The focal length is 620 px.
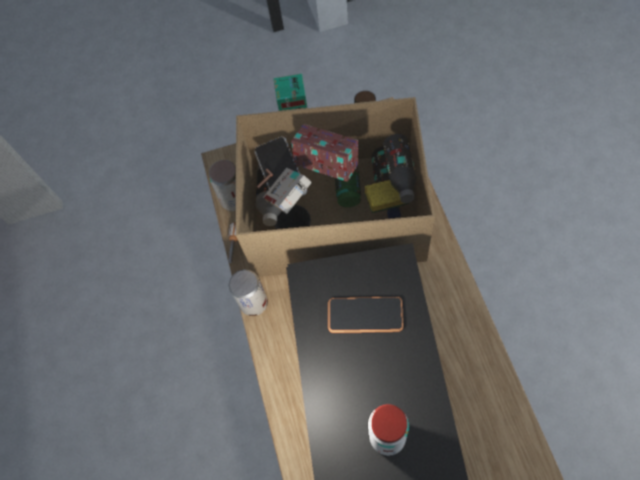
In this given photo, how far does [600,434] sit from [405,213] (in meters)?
1.22

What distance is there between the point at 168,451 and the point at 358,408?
1.32 meters

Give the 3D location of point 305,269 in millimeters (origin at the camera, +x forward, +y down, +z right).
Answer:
(1257, 60, -30)

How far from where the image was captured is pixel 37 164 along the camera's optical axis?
110.53 inches

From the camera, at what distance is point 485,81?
2797mm

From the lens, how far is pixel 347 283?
1.24 m

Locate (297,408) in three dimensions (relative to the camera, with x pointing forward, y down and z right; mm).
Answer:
(1304, 356, -48)

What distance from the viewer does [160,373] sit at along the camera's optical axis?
2333 millimetres

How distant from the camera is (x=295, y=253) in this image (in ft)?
4.40

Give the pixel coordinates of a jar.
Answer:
(224, 183)

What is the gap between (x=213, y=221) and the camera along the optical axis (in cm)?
260.0

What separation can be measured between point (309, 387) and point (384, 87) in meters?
1.97

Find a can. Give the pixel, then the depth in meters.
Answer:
(248, 292), 1.296 meters

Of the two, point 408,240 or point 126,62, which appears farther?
point 126,62

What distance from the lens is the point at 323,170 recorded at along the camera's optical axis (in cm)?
135.1

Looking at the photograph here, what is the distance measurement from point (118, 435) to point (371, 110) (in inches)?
61.76

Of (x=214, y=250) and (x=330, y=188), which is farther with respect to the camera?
(x=214, y=250)

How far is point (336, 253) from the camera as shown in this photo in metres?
1.35

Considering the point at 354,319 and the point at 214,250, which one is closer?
the point at 354,319
